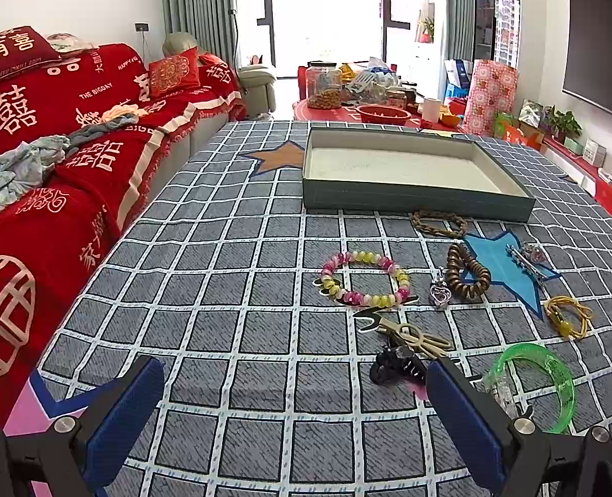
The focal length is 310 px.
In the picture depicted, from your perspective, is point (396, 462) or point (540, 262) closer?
point (396, 462)

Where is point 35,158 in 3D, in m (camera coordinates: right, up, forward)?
(-0.869, 0.314, 0.706)

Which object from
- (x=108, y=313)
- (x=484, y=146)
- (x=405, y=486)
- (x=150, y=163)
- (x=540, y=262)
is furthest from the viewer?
(x=150, y=163)

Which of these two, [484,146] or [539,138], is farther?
[539,138]

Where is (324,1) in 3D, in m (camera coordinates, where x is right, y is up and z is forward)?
(0.320, 3.730, 3.634)

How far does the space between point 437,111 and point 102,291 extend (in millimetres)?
1302

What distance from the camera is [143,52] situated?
7.366 ft

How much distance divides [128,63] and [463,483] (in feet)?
8.331

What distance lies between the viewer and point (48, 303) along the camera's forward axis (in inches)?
21.96

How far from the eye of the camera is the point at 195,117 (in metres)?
1.514

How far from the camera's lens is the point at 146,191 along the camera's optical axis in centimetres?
104.6

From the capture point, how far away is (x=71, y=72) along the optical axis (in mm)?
1165

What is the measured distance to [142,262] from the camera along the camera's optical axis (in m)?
0.277

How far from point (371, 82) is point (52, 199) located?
1386 millimetres

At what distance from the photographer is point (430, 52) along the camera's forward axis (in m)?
3.428

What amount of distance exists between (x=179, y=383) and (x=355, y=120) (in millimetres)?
1126

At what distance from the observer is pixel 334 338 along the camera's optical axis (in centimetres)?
20.6

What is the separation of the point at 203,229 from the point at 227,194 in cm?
8.0

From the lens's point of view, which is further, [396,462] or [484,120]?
[484,120]

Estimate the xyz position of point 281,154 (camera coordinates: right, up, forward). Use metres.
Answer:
(-0.037, 0.150, 0.483)

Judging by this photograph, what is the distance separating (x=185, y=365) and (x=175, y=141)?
4.275 ft

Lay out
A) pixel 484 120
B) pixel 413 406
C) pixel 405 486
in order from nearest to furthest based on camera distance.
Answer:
1. pixel 405 486
2. pixel 413 406
3. pixel 484 120

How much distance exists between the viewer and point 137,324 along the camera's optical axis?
0.214 m
